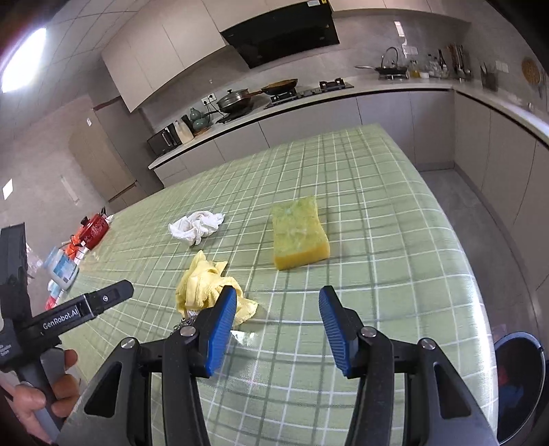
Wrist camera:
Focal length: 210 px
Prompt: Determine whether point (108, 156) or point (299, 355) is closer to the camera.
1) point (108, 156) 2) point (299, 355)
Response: 2)

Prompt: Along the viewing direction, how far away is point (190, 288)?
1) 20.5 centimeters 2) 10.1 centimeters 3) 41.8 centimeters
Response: 1)

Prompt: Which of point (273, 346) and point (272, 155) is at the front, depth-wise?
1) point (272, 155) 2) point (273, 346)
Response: 2)

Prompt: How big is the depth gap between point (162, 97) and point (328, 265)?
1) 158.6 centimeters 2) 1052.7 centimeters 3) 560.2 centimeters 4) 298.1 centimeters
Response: 1)

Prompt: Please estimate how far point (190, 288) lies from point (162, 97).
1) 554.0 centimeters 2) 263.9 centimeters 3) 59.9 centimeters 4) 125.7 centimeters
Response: 2)

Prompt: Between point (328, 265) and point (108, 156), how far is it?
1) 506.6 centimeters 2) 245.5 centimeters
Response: 2)

